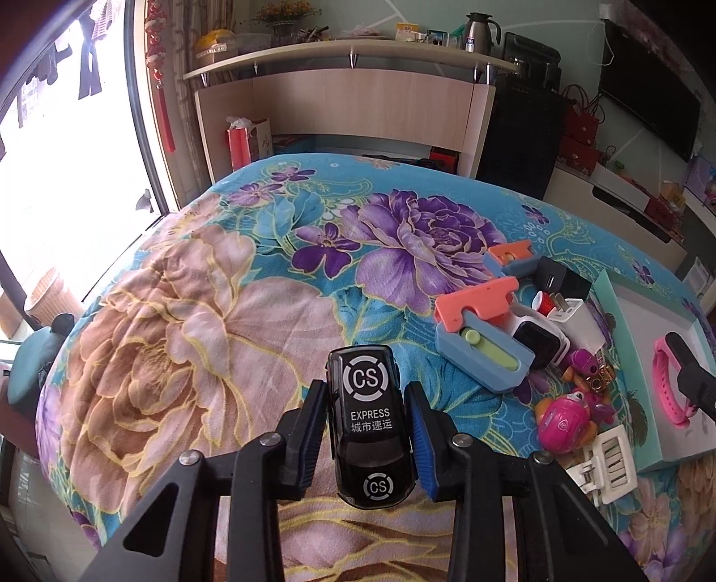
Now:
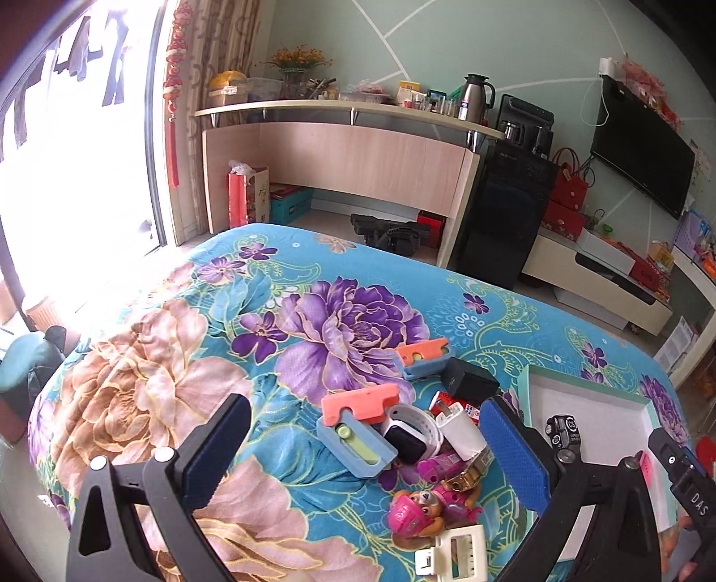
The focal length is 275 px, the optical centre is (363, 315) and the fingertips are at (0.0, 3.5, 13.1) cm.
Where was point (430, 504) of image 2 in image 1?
[583, 406]
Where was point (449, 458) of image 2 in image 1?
[579, 354]
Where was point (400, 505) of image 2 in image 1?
[558, 412]
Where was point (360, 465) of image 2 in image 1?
[502, 373]
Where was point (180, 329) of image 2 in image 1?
[218, 254]
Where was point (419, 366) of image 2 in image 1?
[516, 266]
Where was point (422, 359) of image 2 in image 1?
[515, 259]
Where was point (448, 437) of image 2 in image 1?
[570, 333]
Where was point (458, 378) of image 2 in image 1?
[557, 275]
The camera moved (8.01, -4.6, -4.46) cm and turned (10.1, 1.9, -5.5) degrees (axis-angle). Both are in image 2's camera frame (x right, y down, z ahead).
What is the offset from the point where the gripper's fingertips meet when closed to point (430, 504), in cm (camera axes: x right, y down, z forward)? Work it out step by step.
Same point in image 1: (583, 406)
Lens distortion: too large to triangulate
Estimated depth ≈ 16.3 cm
Right of the camera ≈ 5.0 cm
Down from the camera ≈ 13.8 cm
From the fingertips = (right, down, depth) − fingertips = (5.0, 13.8, 16.3) − (0.0, 3.5, 13.1) = (5.0, 10.3, 3.2) cm
Between the fingers? no
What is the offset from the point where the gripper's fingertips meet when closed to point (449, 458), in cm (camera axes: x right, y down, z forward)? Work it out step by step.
Same point in image 1: (579, 354)
Lens distortion: too large to triangulate
Estimated depth ≈ 18.9 cm
Right of the camera ≈ 6.8 cm
Down from the camera ≈ 11.3 cm
From the fingertips = (right, down, depth) − fingertips = (6.8, 11.3, 18.9) − (0.0, 3.5, 13.1) = (6.8, 7.8, 5.8) cm
Between the fingers? no
